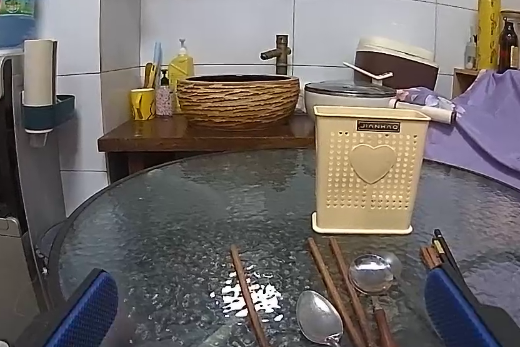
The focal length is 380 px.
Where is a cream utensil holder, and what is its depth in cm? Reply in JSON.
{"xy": [369, 150], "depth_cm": 45.9}
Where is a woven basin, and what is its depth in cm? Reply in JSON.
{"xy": [234, 102], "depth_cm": 105.7}
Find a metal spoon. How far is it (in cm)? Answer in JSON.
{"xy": [320, 322], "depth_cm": 30.1}
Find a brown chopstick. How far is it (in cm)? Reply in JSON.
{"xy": [313, 249], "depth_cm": 44.4}
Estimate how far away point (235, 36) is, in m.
1.429
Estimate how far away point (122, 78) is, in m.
1.227
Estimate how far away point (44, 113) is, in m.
0.847
